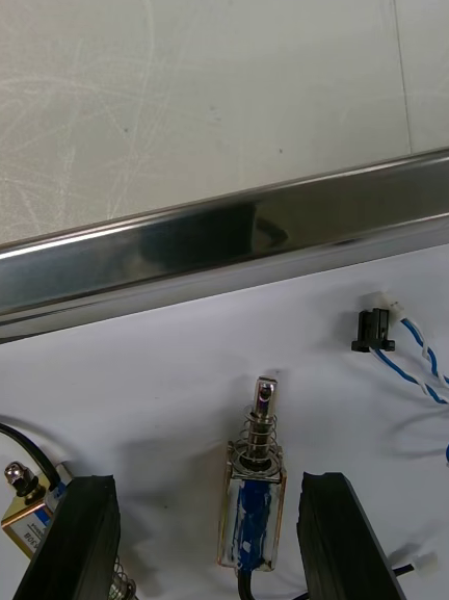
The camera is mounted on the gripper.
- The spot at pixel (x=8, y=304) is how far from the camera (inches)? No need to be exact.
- 3 in
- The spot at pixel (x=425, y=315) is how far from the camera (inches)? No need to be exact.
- 4 in
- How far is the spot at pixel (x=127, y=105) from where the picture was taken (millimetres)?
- 95 mm
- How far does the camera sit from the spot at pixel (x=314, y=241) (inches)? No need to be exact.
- 3 in
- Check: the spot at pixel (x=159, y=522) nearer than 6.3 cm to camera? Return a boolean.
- False
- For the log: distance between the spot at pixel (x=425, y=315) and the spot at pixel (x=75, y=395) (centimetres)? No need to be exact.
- 10 cm
